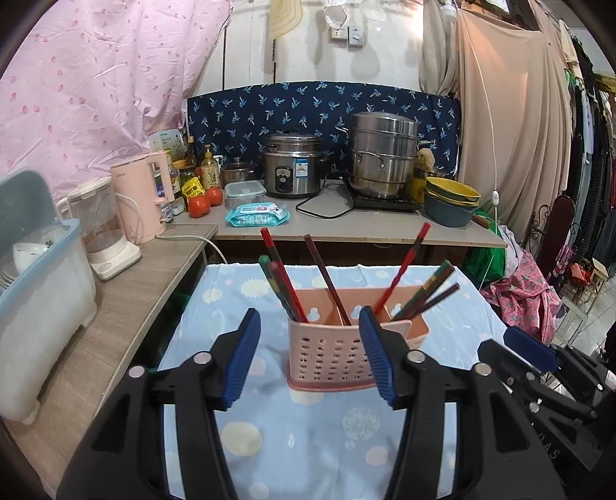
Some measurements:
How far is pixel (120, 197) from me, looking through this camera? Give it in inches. 18.4 inches
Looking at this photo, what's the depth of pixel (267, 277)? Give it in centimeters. 17.8 centimeters
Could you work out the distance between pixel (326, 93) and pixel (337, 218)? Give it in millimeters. 657 millimeters
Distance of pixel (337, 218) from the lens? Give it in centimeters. 79.6 centimeters
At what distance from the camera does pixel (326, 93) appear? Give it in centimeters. 95.0 centimeters
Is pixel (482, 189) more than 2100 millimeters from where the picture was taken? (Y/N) N
